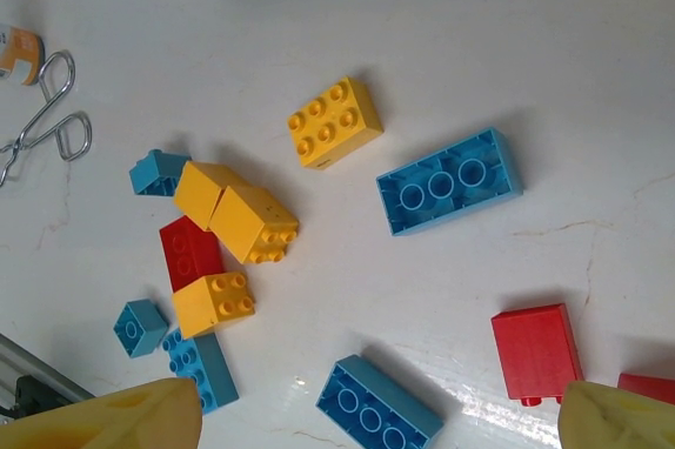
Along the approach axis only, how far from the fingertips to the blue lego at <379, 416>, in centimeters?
Around 10.4 centimeters
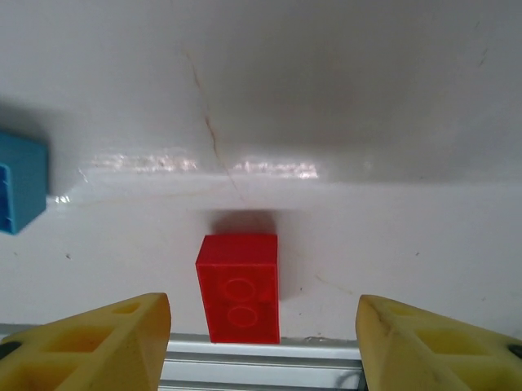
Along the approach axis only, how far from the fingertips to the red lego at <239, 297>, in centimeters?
Around 3.0 centimeters
